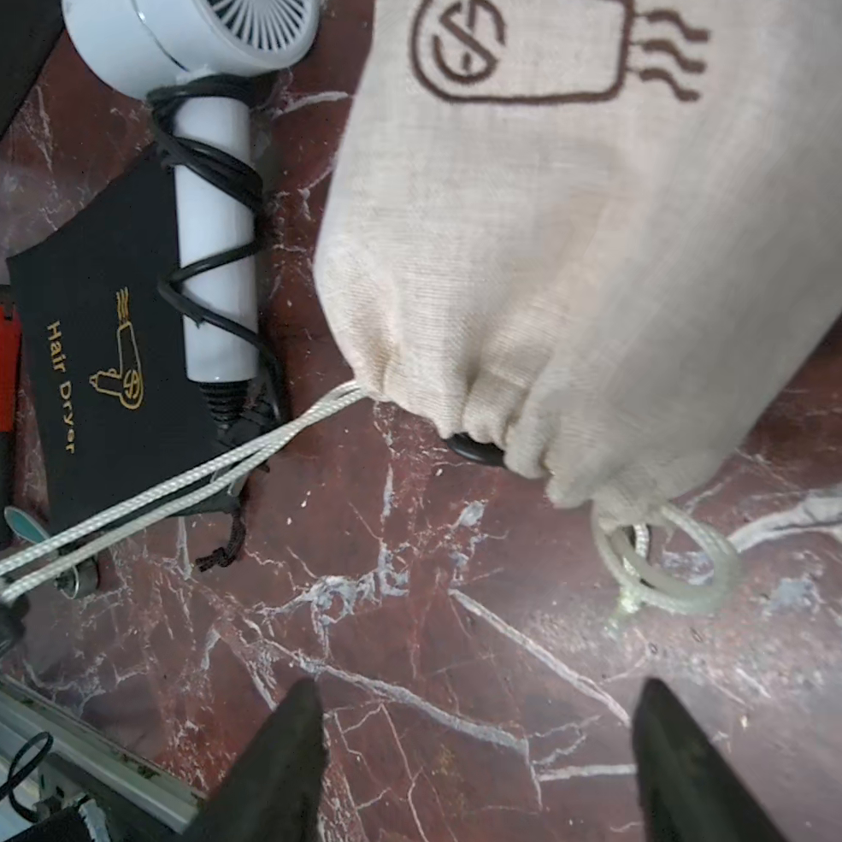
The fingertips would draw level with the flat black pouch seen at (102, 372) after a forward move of 29 cm.
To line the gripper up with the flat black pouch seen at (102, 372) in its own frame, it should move 26 cm left and 8 cm down.
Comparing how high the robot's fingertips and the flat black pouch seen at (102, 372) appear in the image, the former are lower.
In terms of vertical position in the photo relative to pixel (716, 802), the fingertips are further up.
